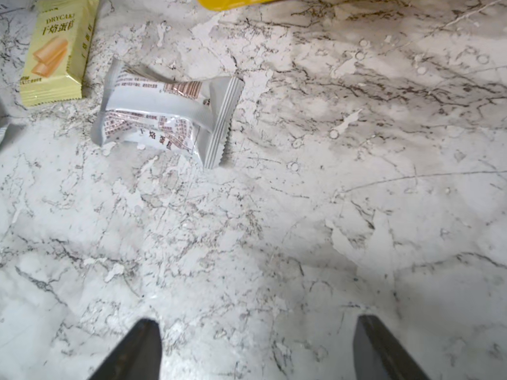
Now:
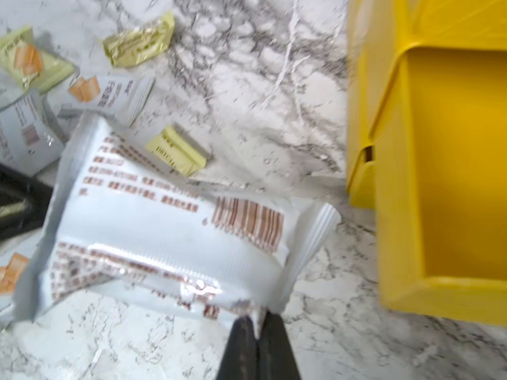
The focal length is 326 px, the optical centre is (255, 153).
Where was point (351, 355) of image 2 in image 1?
[263, 147]
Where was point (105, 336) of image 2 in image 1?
[21, 198]
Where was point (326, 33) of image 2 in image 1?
out of view
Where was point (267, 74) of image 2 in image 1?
out of view
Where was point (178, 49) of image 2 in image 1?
out of view
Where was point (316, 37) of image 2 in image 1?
out of view
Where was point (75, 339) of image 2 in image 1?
out of view
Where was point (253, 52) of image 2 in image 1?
out of view
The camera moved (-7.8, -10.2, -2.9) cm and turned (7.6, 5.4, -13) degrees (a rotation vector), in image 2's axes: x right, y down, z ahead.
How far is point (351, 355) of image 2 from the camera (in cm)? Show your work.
Match in image 1: (263, 147)
Lens distortion: small, but non-square pixels can throw off triangulation
Depth ≈ 21.2 cm
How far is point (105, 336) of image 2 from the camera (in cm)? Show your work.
Match in image 1: (21, 198)
Lens distortion: small, but non-square pixels can throw off triangulation
Depth ≈ 23.0 cm
